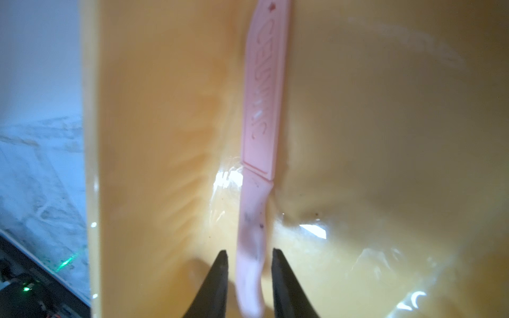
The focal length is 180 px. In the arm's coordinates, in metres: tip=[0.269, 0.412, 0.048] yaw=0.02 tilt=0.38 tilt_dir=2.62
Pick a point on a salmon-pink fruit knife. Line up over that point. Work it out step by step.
Salmon-pink fruit knife: at (257, 177)
Going straight down, the gripper lands at: (258, 245)
Offset right in the image ≈ -0.002 m
Offset up in the image ≈ 0.039 m
Image right, in the arm's axes = (cos(yaw), sin(yaw)) = (cos(0.02), sin(0.02)) = (1.000, 0.020)
Image up, in the arm's axes = (-sin(yaw), cos(yaw)) = (-0.020, 1.000)
Move = offset right * image right + offset up * image up = -0.002 * (1.000, 0.020) + 0.039 * (-0.020, 1.000) = (-0.003, 0.039) m
Target = tip + move = (0.269, 0.412) + (-0.003, 0.039) = (0.266, 0.451) m
Distance to move = sqrt((-0.003)^2 + 0.039^2) = 0.039 m
Lined up already (within 0.02 m)? 0.039 >= 0.02, so no
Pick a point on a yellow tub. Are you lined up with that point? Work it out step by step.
Yellow tub: at (393, 167)
Going straight down, the gripper lands at: (258, 245)
Offset right in the image ≈ 0.061 m
Offset up in the image ≈ 0.049 m
Image right, in the arm's axes = (cos(yaw), sin(yaw)) = (cos(0.02), sin(0.02)) = (1.000, 0.020)
Image up, in the arm's axes = (-sin(yaw), cos(yaw)) = (-0.020, 1.000)
Move = offset right * image right + offset up * image up = 0.061 * (1.000, 0.020) + 0.049 * (-0.020, 1.000) = (0.060, 0.050) m
Target = tip + move = (0.269, 0.412) + (0.060, 0.050) = (0.329, 0.462) m
Distance to move = sqrt(0.060^2 + 0.050^2) = 0.078 m
Lined up (within 0.02 m)? 0.078 >= 0.02, so no
